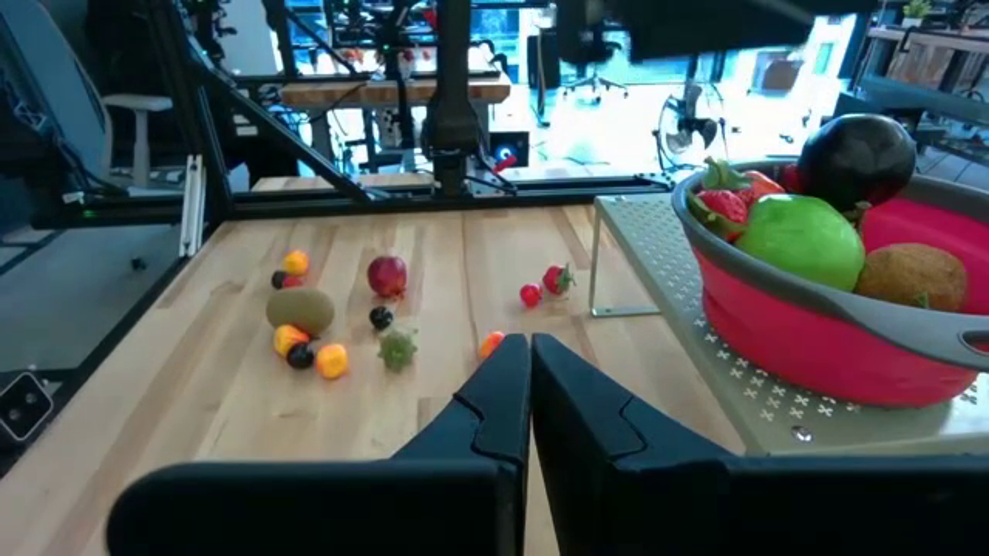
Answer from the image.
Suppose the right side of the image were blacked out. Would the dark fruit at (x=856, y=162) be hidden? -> Yes
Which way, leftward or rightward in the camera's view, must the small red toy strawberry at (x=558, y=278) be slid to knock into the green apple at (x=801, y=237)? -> Rightward
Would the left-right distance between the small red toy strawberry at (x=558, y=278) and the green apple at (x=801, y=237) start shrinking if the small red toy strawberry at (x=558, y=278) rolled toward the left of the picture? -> No
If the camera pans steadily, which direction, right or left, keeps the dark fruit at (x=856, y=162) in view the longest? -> Right
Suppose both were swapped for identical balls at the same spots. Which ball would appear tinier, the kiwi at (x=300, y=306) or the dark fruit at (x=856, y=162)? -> The kiwi
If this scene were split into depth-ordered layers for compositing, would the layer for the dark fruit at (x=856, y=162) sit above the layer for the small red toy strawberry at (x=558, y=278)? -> Yes
